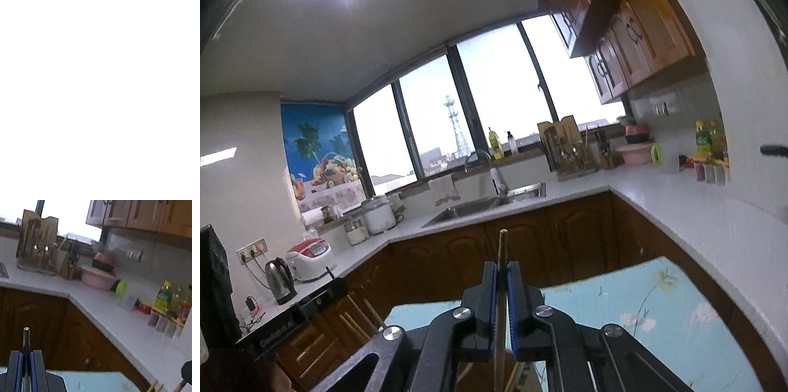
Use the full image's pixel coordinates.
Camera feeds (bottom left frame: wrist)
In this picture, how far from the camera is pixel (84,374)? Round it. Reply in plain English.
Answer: The estimated depth of pixel (84,374) from the camera is 61 cm.
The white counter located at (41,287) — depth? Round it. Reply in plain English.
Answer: The distance between the lens and the white counter located at (41,287) is 123 cm.
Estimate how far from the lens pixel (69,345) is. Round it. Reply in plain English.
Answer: From the lens, pixel (69,345) is about 115 cm away.
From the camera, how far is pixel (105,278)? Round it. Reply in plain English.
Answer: From the lens, pixel (105,278) is about 162 cm away.
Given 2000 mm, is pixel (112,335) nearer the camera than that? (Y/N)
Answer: Y
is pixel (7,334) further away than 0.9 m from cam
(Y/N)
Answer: Y
